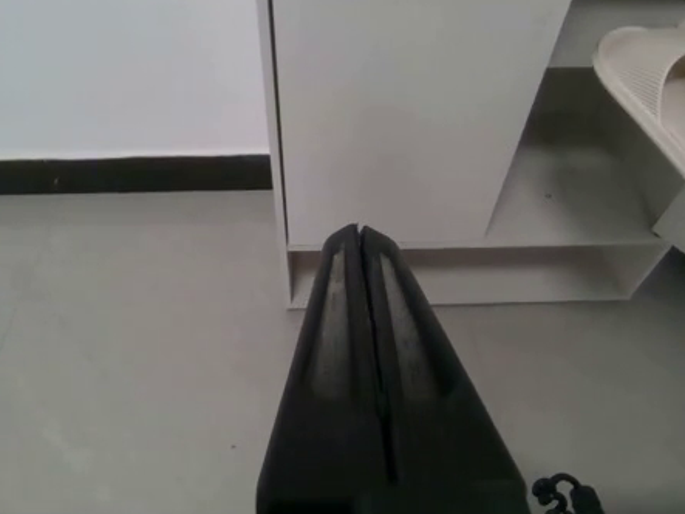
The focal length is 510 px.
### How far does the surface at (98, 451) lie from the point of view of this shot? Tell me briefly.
650 mm, roughly.

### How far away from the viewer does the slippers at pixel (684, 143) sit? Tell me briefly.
Roughly 415 mm.

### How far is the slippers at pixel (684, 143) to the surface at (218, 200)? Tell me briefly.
Looks like 721 mm.

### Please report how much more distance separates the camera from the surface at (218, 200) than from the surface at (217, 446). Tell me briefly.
263 mm more distance.

